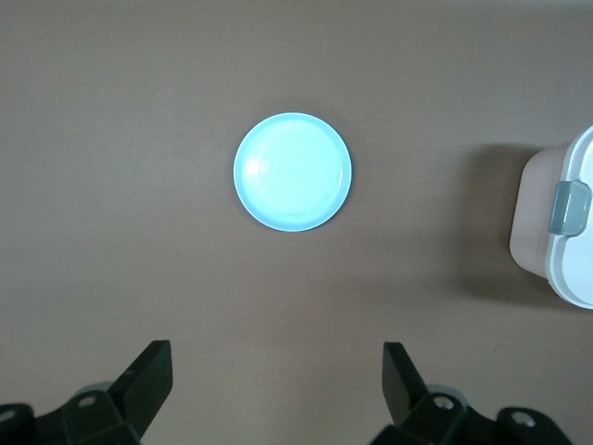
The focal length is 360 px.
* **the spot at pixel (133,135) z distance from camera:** 582 mm
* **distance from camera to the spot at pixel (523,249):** 532 mm
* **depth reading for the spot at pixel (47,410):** 627 mm
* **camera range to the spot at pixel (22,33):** 570 mm
